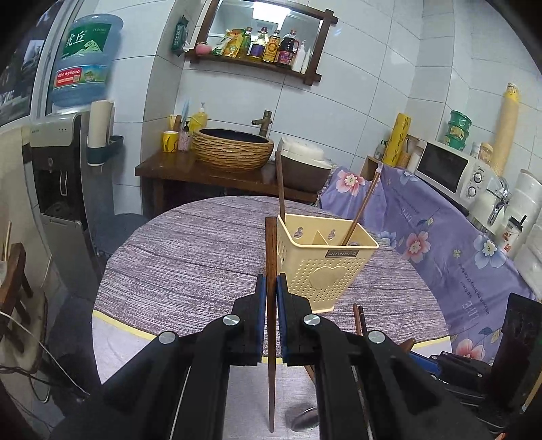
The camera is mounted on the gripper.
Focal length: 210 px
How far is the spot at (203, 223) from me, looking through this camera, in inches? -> around 19.0 in
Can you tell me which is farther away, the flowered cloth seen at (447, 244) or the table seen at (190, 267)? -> the flowered cloth
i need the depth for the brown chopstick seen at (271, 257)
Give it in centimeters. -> around 11.9 cm
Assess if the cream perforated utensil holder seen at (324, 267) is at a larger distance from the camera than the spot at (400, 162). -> no
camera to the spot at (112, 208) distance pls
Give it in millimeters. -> around 809 mm
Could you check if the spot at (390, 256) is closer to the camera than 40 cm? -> no
